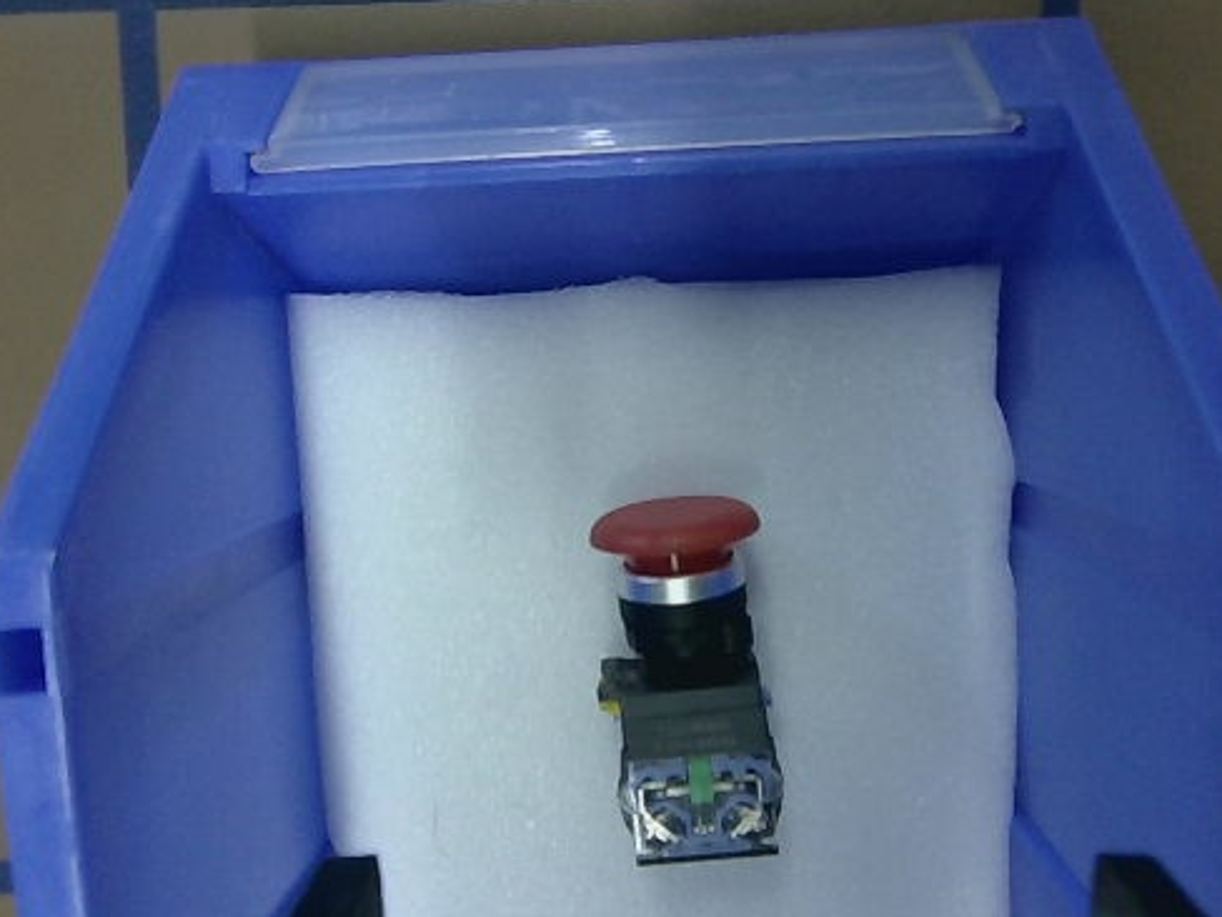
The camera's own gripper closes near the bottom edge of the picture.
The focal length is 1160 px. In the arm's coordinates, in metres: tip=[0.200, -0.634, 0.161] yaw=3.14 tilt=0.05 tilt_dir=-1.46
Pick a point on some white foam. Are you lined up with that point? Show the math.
White foam: at (477, 429)
Spot straight below the gripper: (720, 695)
Offset right in the picture ≈ -0.056 m
Offset up in the picture ≈ 0.058 m
Picture right, in the arm's axes = (cos(yaw), sin(yaw)) = (cos(3.14), sin(3.14)) = (-1.000, 0.002)
Picture up, in the arm's axes = (-sin(yaw), cos(yaw)) = (-0.002, -1.000)
Move = offset right · picture right + offset up · picture up = -0.056 · (-1.000, 0.002) + 0.058 · (-0.002, -1.000) = (0.056, -0.058) m
New position = tip + move = (0.200, -0.634) + (0.056, -0.058) = (0.256, -0.692) m
Length of the move = √(0.056² + (-0.058)²) = 0.081 m
Lined up (within 0.02 m)? 0.081 ≥ 0.02, so no
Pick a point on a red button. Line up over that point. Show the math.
Red button: at (664, 537)
Spot straight below the gripper: (720, 695)
Offset right in the picture ≈ -0.011 m
Offset up in the picture ≈ 0.036 m
Picture right, in the arm's axes = (cos(yaw), sin(yaw)) = (cos(3.14), sin(3.14)) = (-1.000, 0.002)
Picture up, in the arm's axes = (-sin(yaw), cos(yaw)) = (-0.002, -1.000)
Move = offset right · picture right + offset up · picture up = -0.011 · (-1.000, 0.002) + 0.036 · (-0.002, -1.000) = (0.011, -0.036) m
New position = tip + move = (0.200, -0.634) + (0.011, -0.036) = (0.211, -0.670) m
Length of the move = √(0.011² + (-0.036)²) = 0.038 m
Lined up to begin with (within 0.02 m)? 0.038 ≥ 0.02, so no
